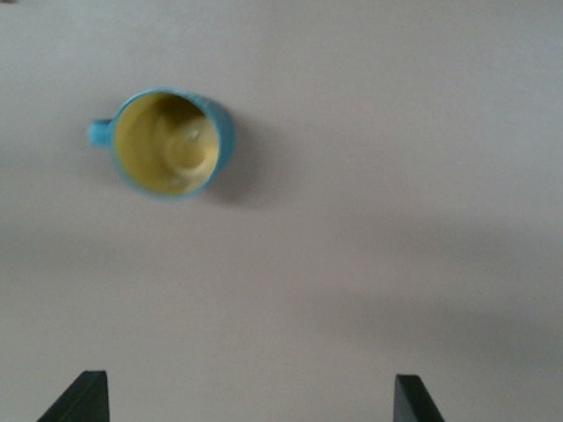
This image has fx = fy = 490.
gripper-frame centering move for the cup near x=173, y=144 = left 93 mm / up 84 mm
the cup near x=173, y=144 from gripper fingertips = 327 mm
